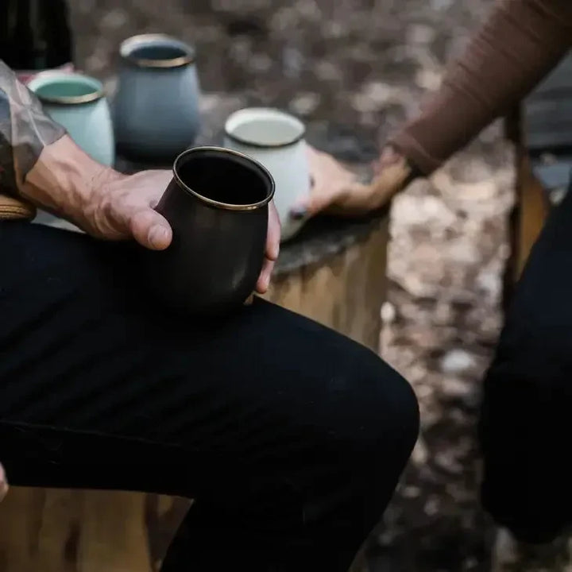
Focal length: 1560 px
How wide must the gripper open to fit around the dark ceramic tumbler at x=212, y=231? about 82 mm
What is the maximum extent of the dark ceramic tumbler at x=212, y=231? about 120 mm
